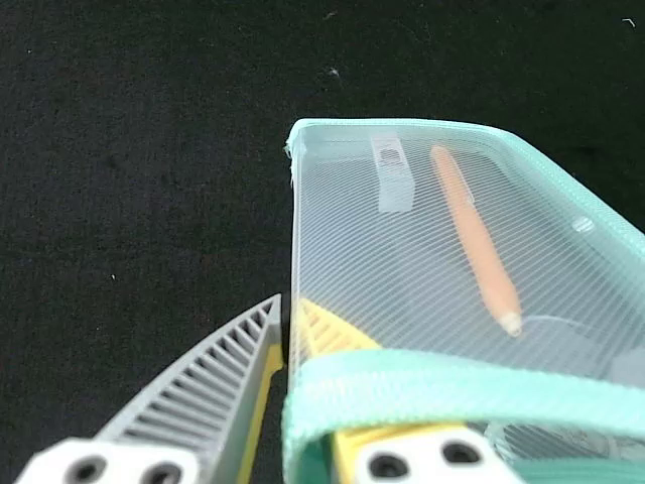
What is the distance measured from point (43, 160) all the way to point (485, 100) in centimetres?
31.7

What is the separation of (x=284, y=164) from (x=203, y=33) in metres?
0.14

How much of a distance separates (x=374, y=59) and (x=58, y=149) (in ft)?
0.79

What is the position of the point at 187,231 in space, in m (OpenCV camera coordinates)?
(-0.088, -0.006, 0.297)

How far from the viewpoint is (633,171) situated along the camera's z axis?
0.27 metres

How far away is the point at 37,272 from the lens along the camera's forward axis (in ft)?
0.99

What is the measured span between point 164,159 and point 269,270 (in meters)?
0.12

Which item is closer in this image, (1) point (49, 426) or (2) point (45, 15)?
(1) point (49, 426)

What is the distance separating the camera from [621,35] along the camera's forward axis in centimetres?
31.0

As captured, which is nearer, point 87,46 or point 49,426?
point 49,426

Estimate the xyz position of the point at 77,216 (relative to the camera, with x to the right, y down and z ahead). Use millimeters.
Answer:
(-169, -17, 315)

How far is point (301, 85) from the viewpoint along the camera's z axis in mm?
328

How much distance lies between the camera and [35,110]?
1.166 ft

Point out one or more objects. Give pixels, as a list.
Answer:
- orange pencil (474, 243)
- small white block (392, 174)

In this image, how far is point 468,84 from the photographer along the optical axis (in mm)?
311

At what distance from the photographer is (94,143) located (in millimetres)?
336

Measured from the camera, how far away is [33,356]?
0.913 ft
